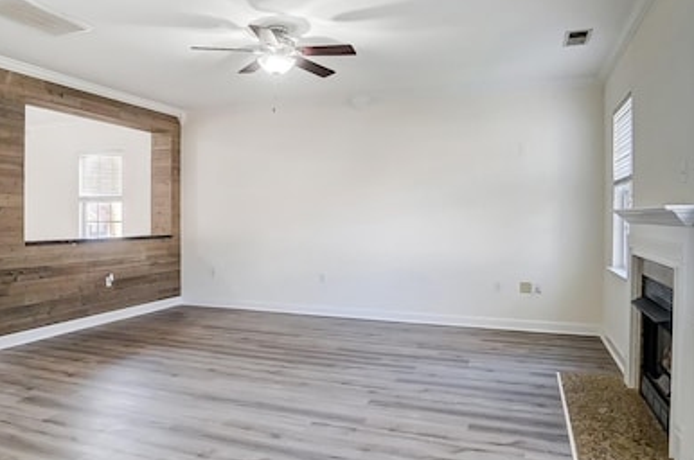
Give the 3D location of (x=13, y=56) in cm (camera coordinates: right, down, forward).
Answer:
(-310, -161, 435)

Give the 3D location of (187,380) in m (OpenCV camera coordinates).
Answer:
(-1.26, 1.17, 3.79)

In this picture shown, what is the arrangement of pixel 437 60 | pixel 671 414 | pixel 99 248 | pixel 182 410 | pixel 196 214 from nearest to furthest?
1. pixel 671 414
2. pixel 182 410
3. pixel 437 60
4. pixel 99 248
5. pixel 196 214

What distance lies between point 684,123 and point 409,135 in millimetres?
3536

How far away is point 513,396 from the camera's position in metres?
3.54

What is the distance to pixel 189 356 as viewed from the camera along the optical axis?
14.5 ft

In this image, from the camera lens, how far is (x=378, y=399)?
11.3 ft

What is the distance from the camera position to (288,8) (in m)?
3.31

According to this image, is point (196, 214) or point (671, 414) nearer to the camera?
point (671, 414)

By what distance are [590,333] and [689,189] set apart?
3.27 m

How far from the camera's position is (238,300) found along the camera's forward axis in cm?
671

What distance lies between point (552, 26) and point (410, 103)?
226 centimetres

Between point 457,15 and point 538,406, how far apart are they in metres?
2.78

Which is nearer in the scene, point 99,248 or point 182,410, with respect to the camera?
point 182,410

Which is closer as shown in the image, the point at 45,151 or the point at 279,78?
the point at 279,78

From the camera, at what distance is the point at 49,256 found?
5004mm

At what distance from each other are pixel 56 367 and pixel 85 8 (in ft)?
9.44

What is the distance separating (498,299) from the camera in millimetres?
5639

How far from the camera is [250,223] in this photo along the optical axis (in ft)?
21.7

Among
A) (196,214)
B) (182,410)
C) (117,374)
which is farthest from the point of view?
(196,214)

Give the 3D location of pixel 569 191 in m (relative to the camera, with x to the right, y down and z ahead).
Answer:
(2.40, -0.43, 5.41)

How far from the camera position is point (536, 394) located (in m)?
3.58

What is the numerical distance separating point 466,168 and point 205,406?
3.89 m
